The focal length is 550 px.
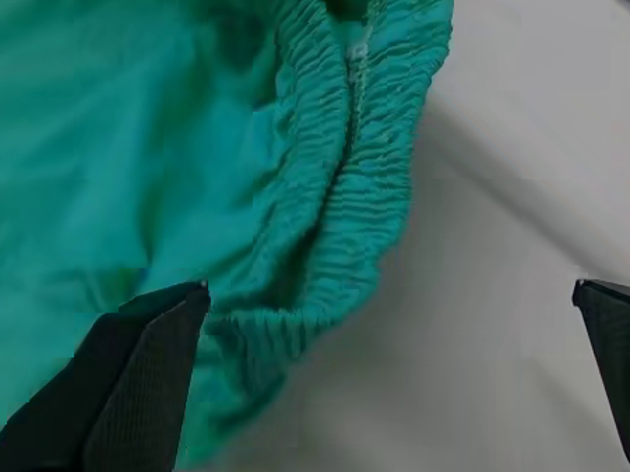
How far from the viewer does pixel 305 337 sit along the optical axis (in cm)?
10.5

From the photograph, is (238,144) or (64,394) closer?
(64,394)

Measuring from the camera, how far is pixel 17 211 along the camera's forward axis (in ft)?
0.55

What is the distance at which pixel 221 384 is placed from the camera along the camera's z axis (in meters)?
0.12

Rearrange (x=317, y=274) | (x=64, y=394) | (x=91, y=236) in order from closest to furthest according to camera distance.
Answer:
(x=64, y=394), (x=317, y=274), (x=91, y=236)

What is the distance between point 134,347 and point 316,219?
0.06 m

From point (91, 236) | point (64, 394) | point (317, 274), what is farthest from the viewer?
point (91, 236)

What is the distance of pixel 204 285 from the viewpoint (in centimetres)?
9.9

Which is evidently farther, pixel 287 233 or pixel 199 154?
pixel 199 154

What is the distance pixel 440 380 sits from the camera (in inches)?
6.02

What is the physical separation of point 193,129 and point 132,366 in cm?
11.6

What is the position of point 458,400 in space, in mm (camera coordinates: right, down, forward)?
(40, 45, 150)

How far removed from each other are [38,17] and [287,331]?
174 mm

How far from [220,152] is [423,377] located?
0.09 metres

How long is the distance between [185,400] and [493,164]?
0.467ft

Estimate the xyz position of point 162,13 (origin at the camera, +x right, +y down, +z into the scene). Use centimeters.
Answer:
(-5.3, -7.7, 19.4)

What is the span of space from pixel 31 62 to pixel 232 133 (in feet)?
0.28

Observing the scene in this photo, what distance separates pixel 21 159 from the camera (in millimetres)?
176

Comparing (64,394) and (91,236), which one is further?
(91,236)

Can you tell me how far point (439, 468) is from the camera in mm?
144

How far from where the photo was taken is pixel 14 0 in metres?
0.21

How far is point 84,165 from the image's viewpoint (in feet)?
0.57

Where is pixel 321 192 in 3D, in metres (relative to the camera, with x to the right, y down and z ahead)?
(0.002, -0.010, 0.120)
